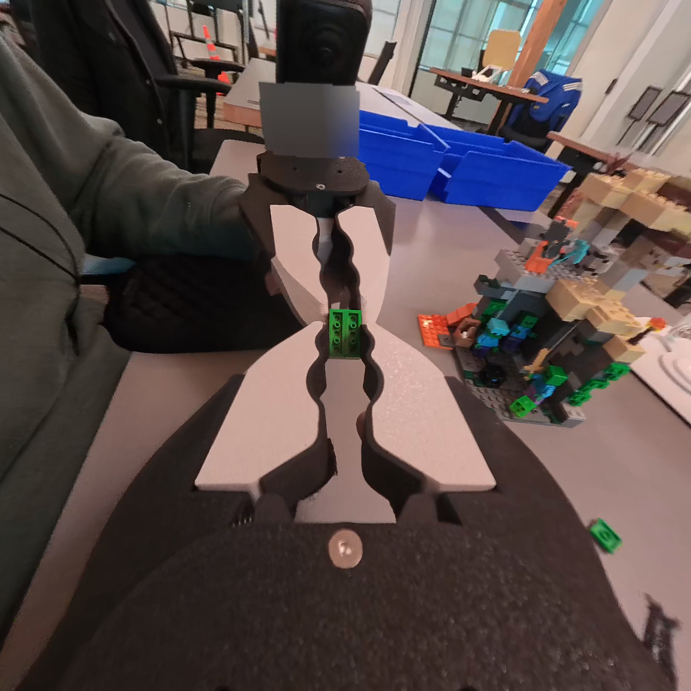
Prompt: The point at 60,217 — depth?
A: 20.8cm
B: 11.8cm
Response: A: 20.8cm

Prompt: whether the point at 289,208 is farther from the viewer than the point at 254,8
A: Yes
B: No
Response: B: No

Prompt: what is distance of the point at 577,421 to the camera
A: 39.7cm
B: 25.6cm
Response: B: 25.6cm

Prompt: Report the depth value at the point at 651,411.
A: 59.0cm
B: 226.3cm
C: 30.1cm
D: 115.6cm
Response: C: 30.1cm

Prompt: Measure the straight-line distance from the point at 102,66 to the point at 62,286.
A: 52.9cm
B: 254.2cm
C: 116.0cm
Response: C: 116.0cm

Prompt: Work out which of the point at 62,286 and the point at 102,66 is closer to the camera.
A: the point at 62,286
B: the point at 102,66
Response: A: the point at 62,286

